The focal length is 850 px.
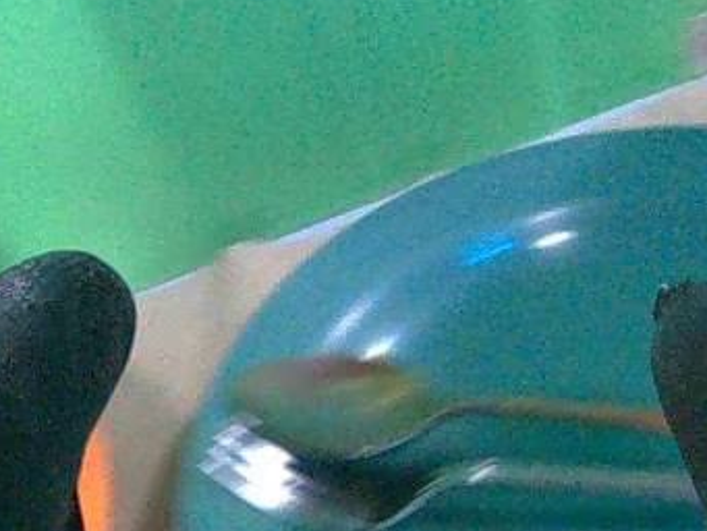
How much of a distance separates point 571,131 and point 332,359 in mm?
185

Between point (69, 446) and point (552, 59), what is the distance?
0.329m

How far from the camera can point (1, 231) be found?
0.369 m

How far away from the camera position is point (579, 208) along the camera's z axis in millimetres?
293

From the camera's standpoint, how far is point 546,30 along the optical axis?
36.4cm

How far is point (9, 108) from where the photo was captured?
341 mm

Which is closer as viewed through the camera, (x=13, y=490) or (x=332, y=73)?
(x=13, y=490)

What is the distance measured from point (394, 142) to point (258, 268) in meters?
0.084

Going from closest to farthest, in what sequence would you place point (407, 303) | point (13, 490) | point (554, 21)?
point (13, 490)
point (407, 303)
point (554, 21)

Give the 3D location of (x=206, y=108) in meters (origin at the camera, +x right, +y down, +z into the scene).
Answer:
(-0.063, -0.067, 0.355)

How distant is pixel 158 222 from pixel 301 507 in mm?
185

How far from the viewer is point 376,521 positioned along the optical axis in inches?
8.88

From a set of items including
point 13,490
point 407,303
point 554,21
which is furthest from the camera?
point 554,21

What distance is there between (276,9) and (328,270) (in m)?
0.114

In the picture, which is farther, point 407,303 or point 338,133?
point 338,133

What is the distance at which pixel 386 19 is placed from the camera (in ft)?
1.145

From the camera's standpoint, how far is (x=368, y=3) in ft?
1.129

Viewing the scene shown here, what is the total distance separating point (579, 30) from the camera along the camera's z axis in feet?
1.206

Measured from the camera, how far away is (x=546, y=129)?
0.390 meters

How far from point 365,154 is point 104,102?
0.115m

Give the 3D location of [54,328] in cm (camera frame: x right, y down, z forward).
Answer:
(-2.9, 0.6, 8.1)

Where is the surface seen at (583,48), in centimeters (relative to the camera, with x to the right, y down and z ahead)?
(10.1, -9.6, 37.3)
